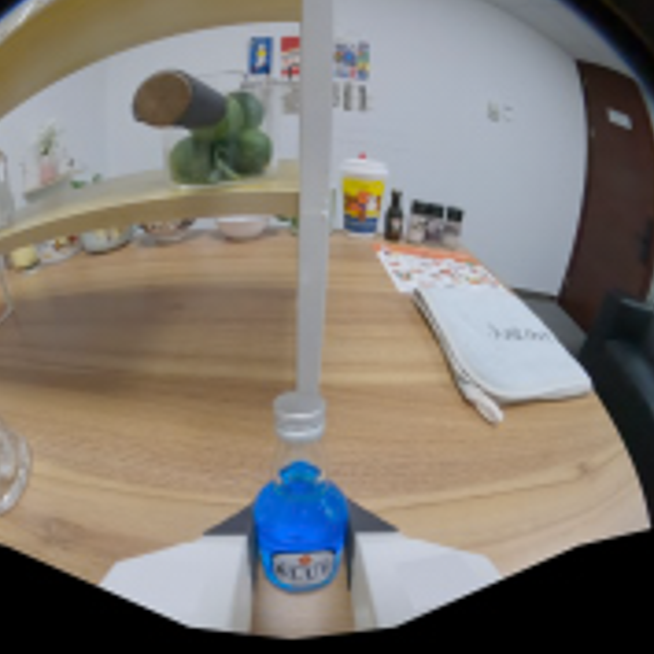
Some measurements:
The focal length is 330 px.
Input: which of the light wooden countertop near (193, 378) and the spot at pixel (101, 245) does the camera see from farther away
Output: The spot at pixel (101, 245) is further.
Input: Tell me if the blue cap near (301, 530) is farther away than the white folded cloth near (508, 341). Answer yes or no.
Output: No.
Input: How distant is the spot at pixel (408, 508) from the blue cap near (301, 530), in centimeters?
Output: About 11 centimeters.
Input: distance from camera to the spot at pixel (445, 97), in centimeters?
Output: Estimated at 151 centimeters.
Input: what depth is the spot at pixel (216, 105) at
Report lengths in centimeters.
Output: I'd estimate 9 centimeters.
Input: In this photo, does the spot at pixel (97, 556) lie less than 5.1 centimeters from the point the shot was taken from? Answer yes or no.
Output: No.
